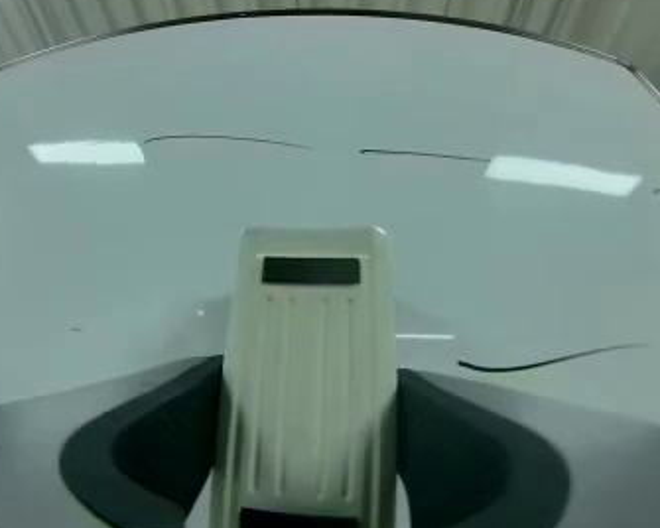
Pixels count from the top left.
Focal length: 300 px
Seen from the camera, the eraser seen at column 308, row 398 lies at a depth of 8.3 cm.
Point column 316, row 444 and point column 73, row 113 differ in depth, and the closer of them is point column 316, row 444.
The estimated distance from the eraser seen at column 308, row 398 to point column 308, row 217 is 8.8 cm.
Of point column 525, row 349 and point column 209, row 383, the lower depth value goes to point column 209, row 383.
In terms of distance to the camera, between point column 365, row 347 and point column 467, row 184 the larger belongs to point column 467, row 184.
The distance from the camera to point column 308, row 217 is 14.6 cm.
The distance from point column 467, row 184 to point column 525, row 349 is 9.1 cm.
